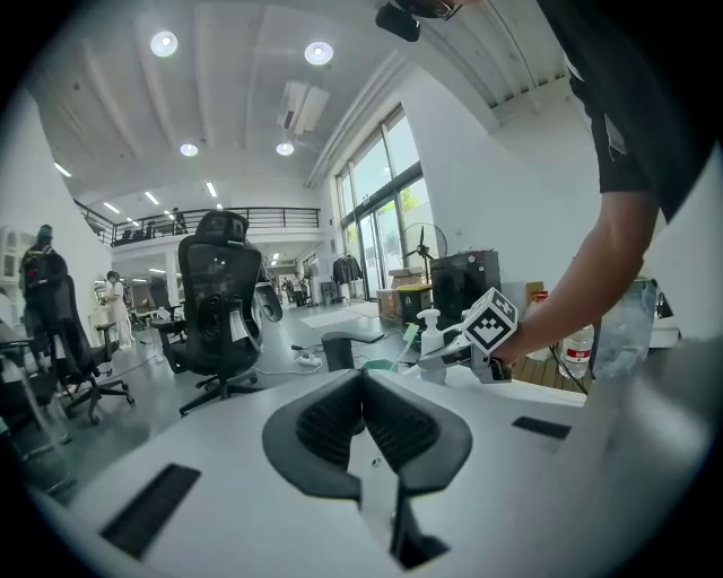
| direct distance the bottle near (432, 338)–the spot at pixel (221, 347) | 94cm |
| d(the spot at pixel (444, 207), the spot at pixel (233, 291)) | 310cm |
| measured depth of the spot at pixel (437, 287) | 183cm |
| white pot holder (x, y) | Not in the image |
